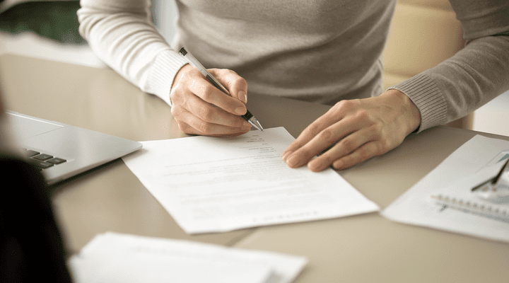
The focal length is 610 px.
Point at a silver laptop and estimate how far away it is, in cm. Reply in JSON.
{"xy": [65, 147], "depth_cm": 72.8}
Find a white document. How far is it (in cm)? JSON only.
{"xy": [239, 182], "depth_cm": 68.7}
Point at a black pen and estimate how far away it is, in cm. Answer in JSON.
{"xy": [217, 85], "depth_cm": 81.8}
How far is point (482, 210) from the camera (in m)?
0.637
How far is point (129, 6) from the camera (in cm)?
107.4
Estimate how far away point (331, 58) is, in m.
1.057
